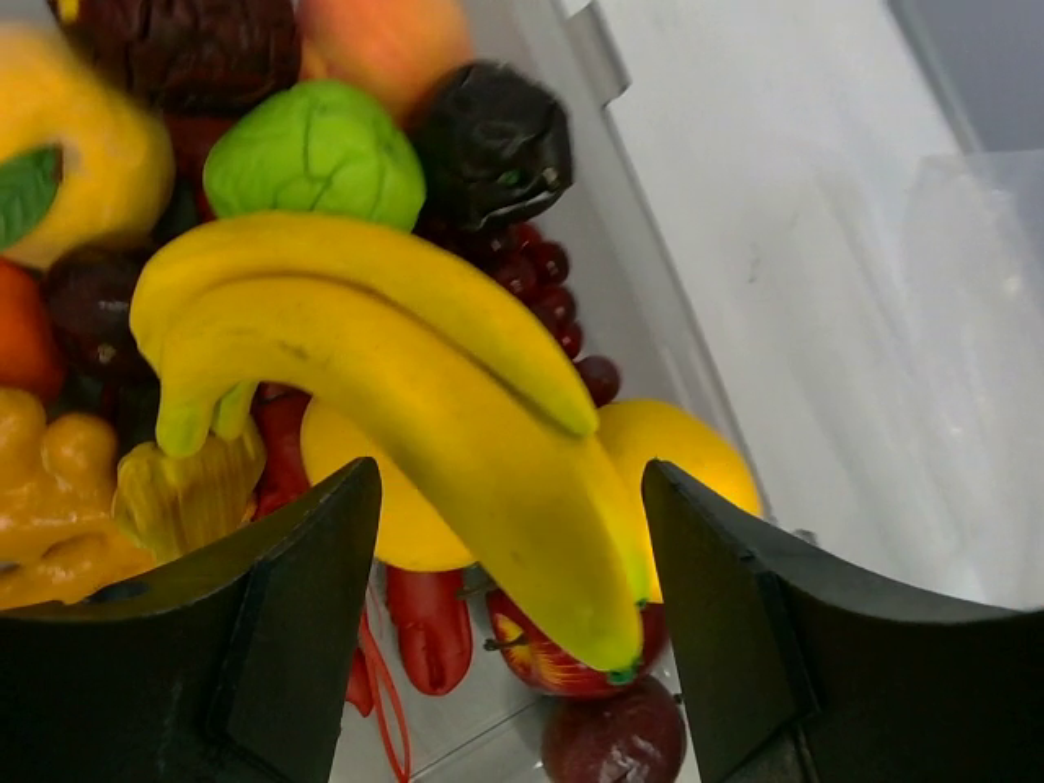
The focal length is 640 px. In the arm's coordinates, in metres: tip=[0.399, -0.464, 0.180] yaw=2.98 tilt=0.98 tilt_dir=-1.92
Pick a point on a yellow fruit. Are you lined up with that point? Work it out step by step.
Yellow fruit: pixel (643, 431)
Going straight down, the gripper lands at: (516, 479)
Error right in the image: about 0.058 m
Error up in the image: about 0.015 m
Image right, in the arm's axes = (cos(yaw), sin(yaw)) = (cos(2.98), sin(2.98)) = (-0.987, 0.161)
Image up, in the arm's axes = (-sin(yaw), cos(yaw)) = (-0.161, -0.987)
Move = error right * image right + error up * image up = 0.058 * (-0.987, 0.161) + 0.015 * (-0.161, -0.987) = (-0.060, -0.005) m
New position = tip + move = (0.399, -0.464) + (-0.060, -0.005) = (0.339, -0.469) m
Length of the move = sqrt((-0.060)^2 + (-0.005)^2) = 0.060 m
Lined up (within 0.02 m)? 0.060 >= 0.02, so no
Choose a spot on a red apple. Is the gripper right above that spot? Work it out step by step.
Red apple: pixel (539, 661)
Going straight down, the gripper lands at: (516, 479)
Error right in the image: about 0.038 m
Error up in the image: about -0.074 m
Image right, in the arm's axes = (cos(yaw), sin(yaw)) = (cos(2.98), sin(2.98)) = (-0.987, 0.161)
Image up, in the arm's axes = (-sin(yaw), cos(yaw)) = (-0.161, -0.987)
Move = error right * image right + error up * image up = 0.038 * (-0.987, 0.161) + (-0.074) * (-0.161, -0.987) = (-0.026, 0.079) m
New position = tip + move = (0.399, -0.464) + (-0.026, 0.079) = (0.373, -0.385) m
Length of the move = sqrt((-0.026)^2 + 0.079^2) = 0.083 m
Lined up (within 0.02 m)? 0.083 >= 0.02, so no
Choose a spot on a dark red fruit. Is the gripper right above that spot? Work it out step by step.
Dark red fruit: pixel (548, 256)
Going straight down, the gripper lands at: (516, 479)
Error right in the image: about 0.040 m
Error up in the image: about 0.088 m
Image right, in the arm's axes = (cos(yaw), sin(yaw)) = (cos(2.98), sin(2.98)) = (-0.987, 0.161)
Image up, in the arm's axes = (-sin(yaw), cos(yaw)) = (-0.161, -0.987)
Move = error right * image right + error up * image up = 0.040 * (-0.987, 0.161) + 0.088 * (-0.161, -0.987) = (-0.054, -0.080) m
New position = tip + move = (0.399, -0.464) + (-0.054, -0.080) = (0.345, -0.544) m
Length of the move = sqrt((-0.054)^2 + (-0.080)^2) = 0.097 m
Lined up (within 0.02 m)? 0.097 >= 0.02, so no
